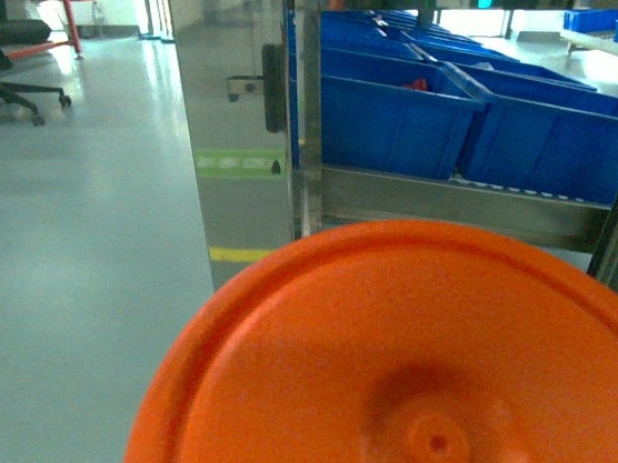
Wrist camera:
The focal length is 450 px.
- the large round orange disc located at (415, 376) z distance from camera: 8.5 centimetres
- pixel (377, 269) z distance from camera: 9.6 centimetres
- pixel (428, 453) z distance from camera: 7.4 centimetres
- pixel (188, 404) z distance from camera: 8.2 centimetres
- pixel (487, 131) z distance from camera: 82.2 centimetres
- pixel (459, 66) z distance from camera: 108.2 centimetres
